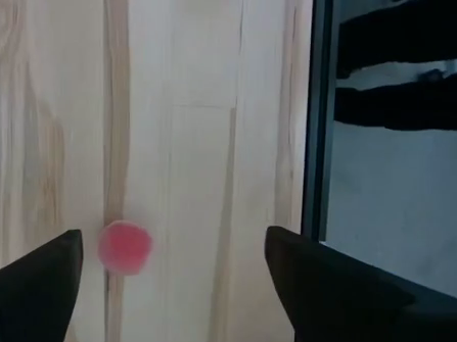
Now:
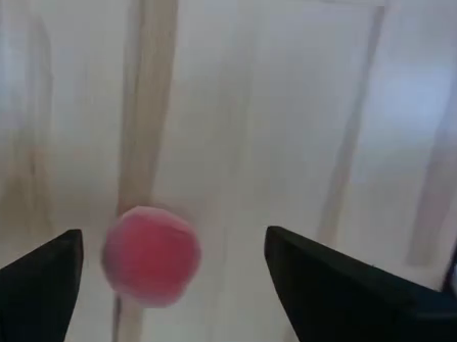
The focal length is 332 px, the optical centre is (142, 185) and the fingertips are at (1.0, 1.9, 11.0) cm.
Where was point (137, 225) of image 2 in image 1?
[116, 227]
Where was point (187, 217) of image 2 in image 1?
[144, 225]
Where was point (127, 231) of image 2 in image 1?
[111, 231]
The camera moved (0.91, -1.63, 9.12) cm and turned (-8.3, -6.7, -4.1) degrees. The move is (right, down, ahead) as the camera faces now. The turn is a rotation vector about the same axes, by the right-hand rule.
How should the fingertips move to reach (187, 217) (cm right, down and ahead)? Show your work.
Same point in image 1: (144, 225)
Lens distortion: small
With the camera's turn undone = (144, 225) rotated by (8.3, 6.7, 4.1) degrees = (182, 178)
Disparity in y = 178 - 217 = -39 px
Pixels from centre = 178 - 185 = -7 px
Depth = (focal length · move down - pixels from centre · move ahead) / disparity = (332 · (-1.63) - (-7) · 9.12) / (-39) = (-541.16 - (-63.84)) / (-39) = -477.32 / (-39) = 12.2 cm
Right of the camera = (x - centre x) · depth / focal length = (187 - 142) · 12.2 / 332 = 1.7 cm
Down from the camera = (y - centre y) · depth / focal length = (217 - 185) · 12.2 / 332 = 1.2 cm
Offset = (right, down, depth) - fingertips = (1.7, 1.2, 12.2) - (1.0, 1.9, 11.0) = (0.7, -0.7, 1.2) cm
Would the fingertips close on that exact spot? maybe
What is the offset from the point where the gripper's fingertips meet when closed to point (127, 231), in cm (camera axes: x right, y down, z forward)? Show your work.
Same point in image 1: (111, 231)
Lens distortion: small
With the camera's turn undone = (111, 231) rotated by (8.3, 6.7, 4.1) degrees = (149, 182)
Disparity in y = 182 - 231 = -49 px
Pixels from centre = 182 - 185 = -3 px
Depth = (focal length · move down - pixels from centre · move ahead) / disparity = (332 · (-1.63) - (-3) · 9.12) / (-49) = (-541.16 - (-27.36)) / (-49) = -513.8 / (-49) = 10.5 cm
Right of the camera = (x - centre x) · depth / focal length = (127 - 142) · 10.5 / 332 = -0.5 cm
Down from the camera = (y - centre y) · depth / focal length = (231 - 185) · 10.5 / 332 = 1.5 cm
Offset = (right, down, depth) - fingertips = (-0.5, 1.5, 10.5) - (1.0, 1.9, 11.0) = (-1.5, -0.4, -0.5) cm
Would the fingertips close on that exact spot? yes
